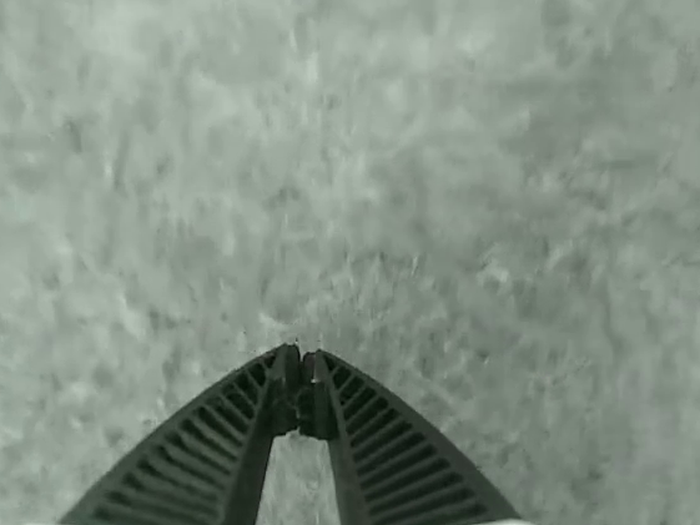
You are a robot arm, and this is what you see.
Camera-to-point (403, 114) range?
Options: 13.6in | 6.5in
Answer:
6.5in
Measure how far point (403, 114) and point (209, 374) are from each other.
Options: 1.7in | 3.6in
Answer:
3.6in
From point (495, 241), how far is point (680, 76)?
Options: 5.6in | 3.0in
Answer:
3.0in
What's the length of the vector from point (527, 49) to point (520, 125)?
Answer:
1.0in.
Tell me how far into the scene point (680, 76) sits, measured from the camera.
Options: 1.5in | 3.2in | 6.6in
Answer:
6.6in
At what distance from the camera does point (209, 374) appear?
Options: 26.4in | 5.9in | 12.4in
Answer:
5.9in
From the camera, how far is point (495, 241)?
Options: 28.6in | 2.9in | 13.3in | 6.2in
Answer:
6.2in
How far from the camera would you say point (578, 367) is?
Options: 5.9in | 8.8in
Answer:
5.9in
